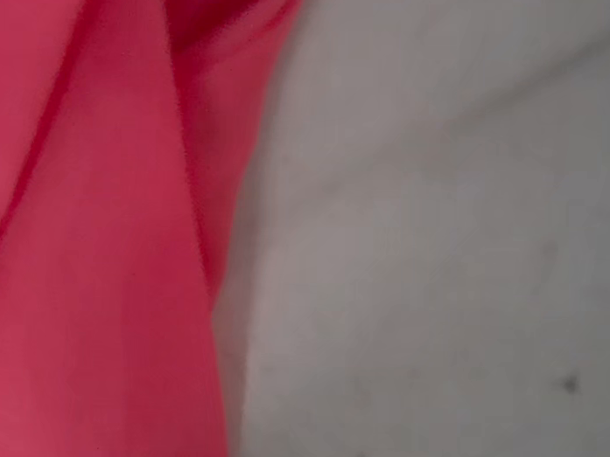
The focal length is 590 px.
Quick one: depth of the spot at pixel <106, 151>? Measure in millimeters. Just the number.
59

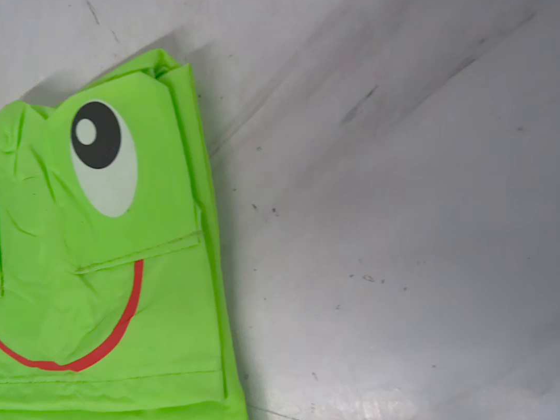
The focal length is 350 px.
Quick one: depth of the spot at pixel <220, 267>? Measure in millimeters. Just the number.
160

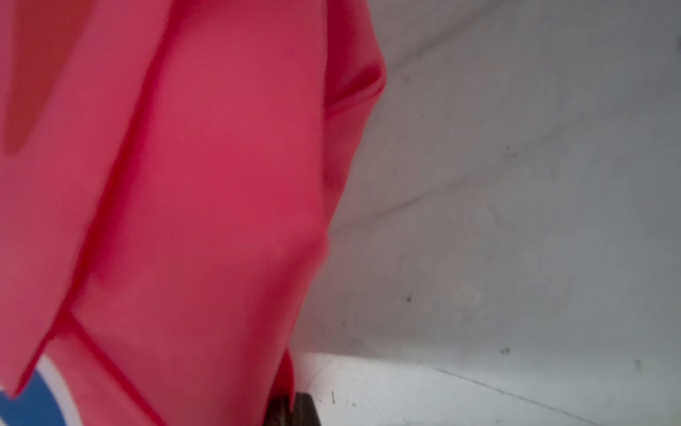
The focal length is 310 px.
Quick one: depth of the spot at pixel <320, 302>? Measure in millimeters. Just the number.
103

